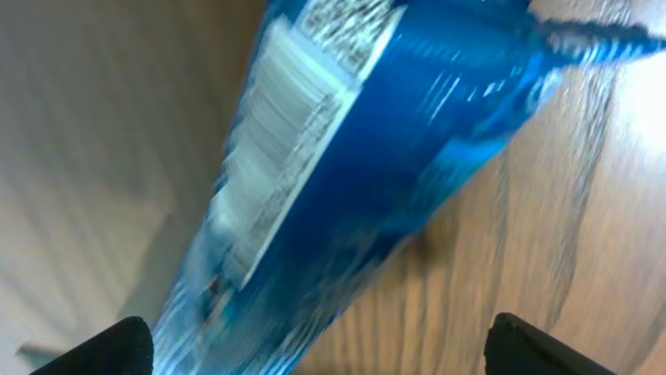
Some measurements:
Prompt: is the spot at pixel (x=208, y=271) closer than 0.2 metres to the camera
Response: yes

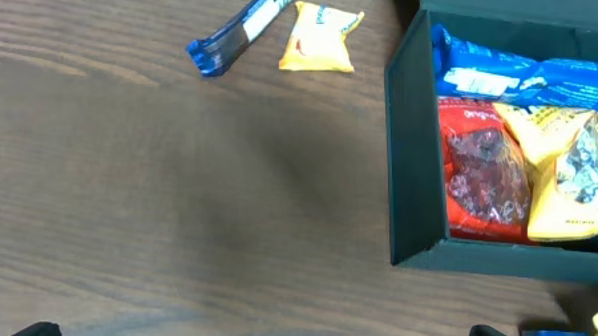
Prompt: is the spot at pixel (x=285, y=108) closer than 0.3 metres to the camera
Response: no

